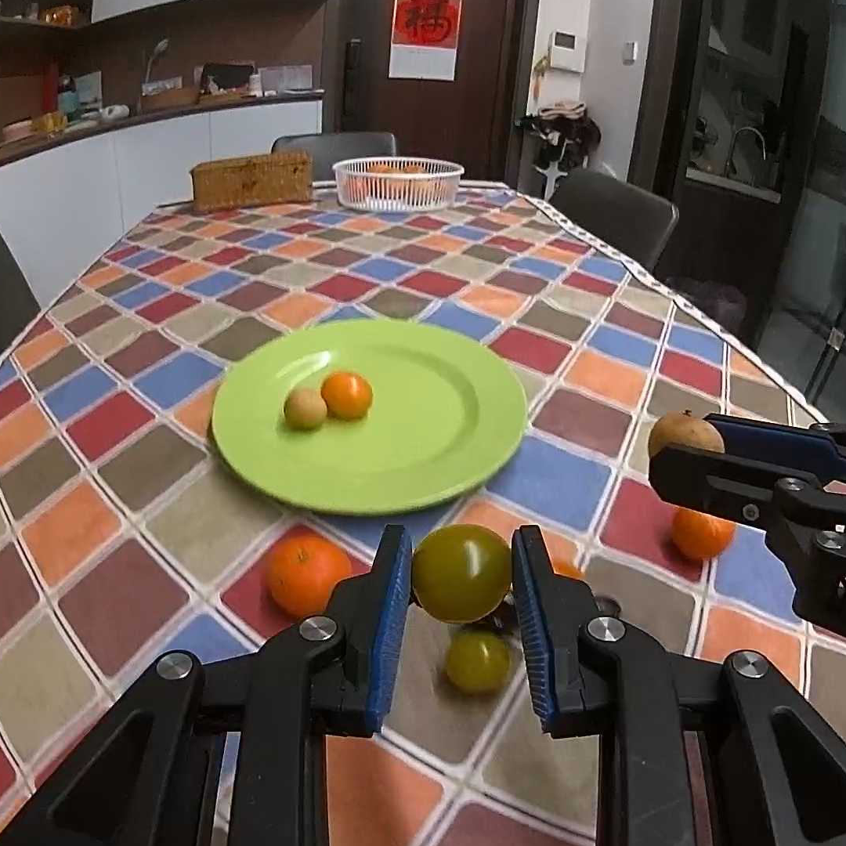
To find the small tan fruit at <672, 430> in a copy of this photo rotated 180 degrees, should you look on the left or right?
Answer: Left
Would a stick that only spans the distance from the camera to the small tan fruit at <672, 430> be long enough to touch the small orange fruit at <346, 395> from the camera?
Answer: No
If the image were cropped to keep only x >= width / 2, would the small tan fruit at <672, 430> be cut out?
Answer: No
